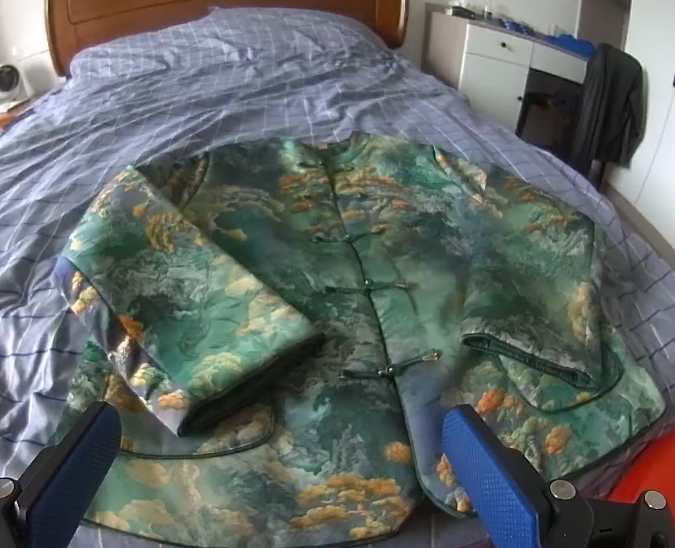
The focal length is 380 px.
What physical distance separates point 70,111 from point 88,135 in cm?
34.2

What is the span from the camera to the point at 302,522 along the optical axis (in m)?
0.222

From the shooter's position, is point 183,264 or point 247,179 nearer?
point 183,264

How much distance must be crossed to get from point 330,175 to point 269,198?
0.426 ft

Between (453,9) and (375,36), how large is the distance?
61.5 cm

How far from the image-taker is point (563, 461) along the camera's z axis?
0.829 feet

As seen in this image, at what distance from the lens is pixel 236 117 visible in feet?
2.703

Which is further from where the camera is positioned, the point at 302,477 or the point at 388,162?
the point at 388,162

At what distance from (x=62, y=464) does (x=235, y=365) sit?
218 mm

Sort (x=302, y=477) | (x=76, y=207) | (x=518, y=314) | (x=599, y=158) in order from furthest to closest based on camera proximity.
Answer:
(x=599, y=158) > (x=76, y=207) > (x=518, y=314) > (x=302, y=477)

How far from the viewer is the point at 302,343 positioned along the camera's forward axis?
0.313 m

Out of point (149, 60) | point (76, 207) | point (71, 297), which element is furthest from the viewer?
point (149, 60)

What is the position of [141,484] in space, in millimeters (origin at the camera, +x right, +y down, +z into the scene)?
(-134, 149, 216)

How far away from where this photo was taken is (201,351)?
29.7cm

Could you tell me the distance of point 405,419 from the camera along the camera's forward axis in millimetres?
285

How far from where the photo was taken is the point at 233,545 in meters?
0.200

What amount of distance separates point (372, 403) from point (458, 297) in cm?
15.8

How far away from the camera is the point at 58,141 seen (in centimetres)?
72.6

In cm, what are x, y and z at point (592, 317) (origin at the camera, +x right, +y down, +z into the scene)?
(27.8, 4.0, 34.8)

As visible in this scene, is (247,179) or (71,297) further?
(247,179)

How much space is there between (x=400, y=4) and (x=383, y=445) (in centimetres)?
214.3

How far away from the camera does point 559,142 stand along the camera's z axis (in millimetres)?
1975

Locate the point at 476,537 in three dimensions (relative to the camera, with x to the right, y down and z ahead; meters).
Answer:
(0.122, 0.206, 0.243)
